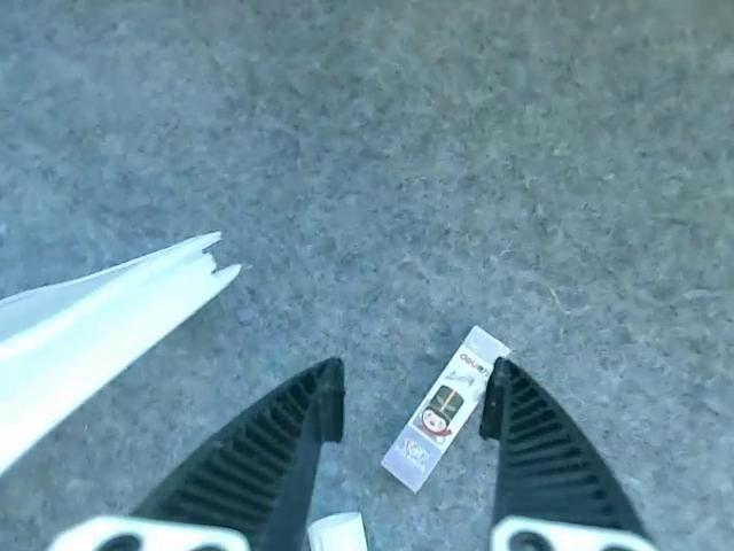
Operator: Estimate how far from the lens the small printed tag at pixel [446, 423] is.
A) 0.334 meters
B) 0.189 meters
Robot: B)
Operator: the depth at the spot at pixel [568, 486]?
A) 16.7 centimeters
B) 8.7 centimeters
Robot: B)
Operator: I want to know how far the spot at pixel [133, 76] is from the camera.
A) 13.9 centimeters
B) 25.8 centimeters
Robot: B)
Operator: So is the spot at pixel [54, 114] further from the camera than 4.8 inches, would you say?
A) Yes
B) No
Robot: A)
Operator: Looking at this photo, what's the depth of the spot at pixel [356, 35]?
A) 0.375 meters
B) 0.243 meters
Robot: B)
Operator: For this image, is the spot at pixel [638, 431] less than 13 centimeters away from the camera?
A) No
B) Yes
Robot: A)
